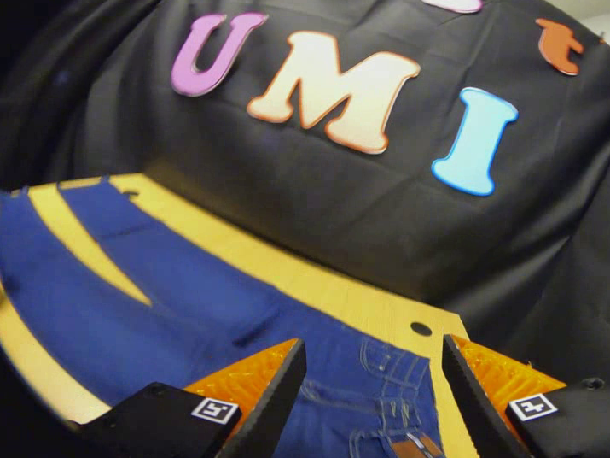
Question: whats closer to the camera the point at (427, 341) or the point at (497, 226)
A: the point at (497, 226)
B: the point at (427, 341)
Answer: B

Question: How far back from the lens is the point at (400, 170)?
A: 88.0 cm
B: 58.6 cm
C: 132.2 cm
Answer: B

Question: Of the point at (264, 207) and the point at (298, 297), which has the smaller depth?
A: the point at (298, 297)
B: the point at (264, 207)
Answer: A

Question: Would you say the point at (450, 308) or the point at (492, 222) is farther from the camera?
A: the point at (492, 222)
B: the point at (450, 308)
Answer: B

